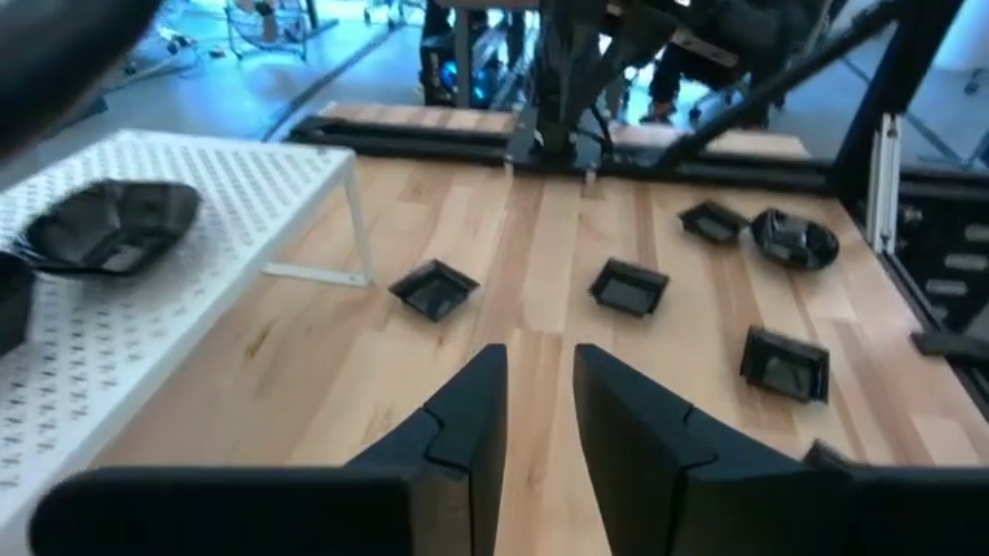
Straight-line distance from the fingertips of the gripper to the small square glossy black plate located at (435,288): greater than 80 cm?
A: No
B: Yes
A
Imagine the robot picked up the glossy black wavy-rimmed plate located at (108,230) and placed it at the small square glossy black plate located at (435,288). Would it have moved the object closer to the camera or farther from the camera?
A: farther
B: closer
A
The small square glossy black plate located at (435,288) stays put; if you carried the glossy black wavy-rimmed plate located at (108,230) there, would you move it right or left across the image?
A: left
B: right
B
